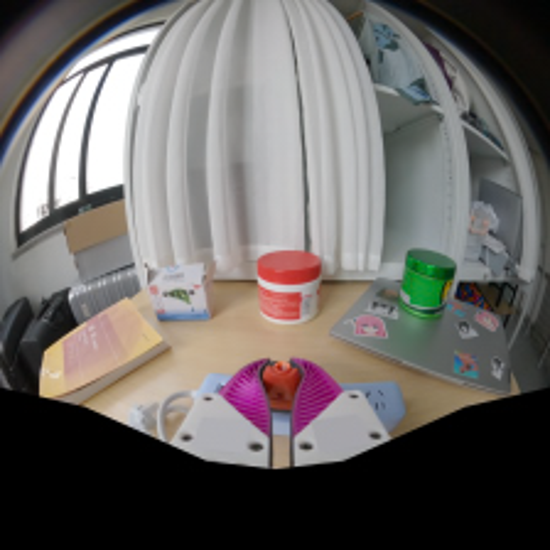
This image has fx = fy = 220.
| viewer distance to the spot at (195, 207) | 36.3 centimeters |
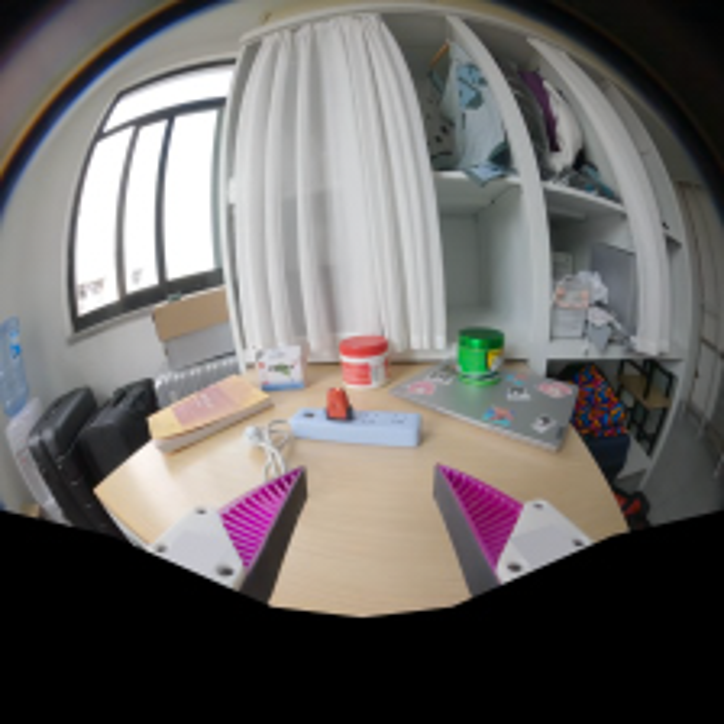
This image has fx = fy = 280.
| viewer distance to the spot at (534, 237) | 50.4 centimeters |
